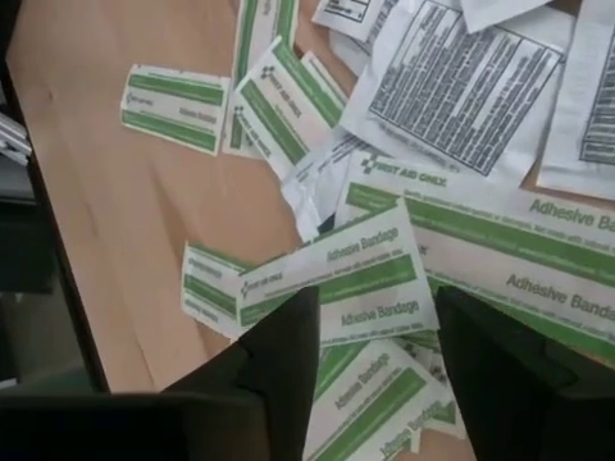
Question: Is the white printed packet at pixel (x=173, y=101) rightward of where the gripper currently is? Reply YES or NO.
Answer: NO

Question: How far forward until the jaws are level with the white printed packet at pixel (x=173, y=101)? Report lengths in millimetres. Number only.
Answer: 117

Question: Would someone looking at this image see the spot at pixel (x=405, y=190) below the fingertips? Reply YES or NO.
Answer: NO

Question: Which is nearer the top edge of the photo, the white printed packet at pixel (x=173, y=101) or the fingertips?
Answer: the white printed packet at pixel (x=173, y=101)

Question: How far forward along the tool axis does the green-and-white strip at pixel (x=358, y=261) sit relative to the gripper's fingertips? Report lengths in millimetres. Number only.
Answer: 26

